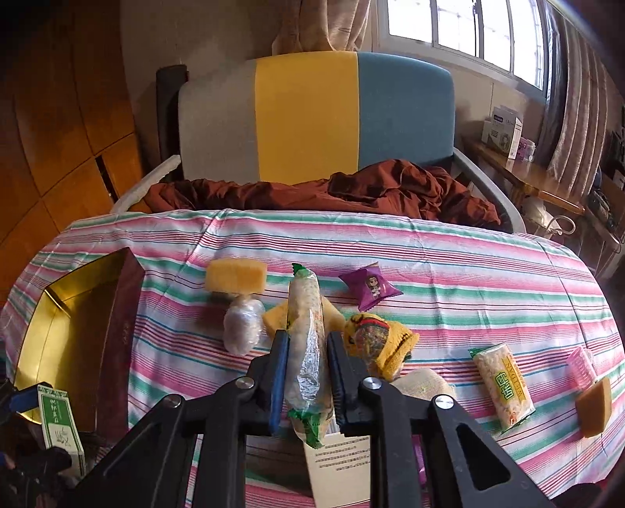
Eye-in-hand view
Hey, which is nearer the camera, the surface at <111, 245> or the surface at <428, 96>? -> the surface at <111, 245>
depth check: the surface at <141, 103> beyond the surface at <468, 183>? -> yes
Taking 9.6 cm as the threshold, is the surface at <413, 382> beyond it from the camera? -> yes
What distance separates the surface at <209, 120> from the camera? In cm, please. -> 75.6 cm
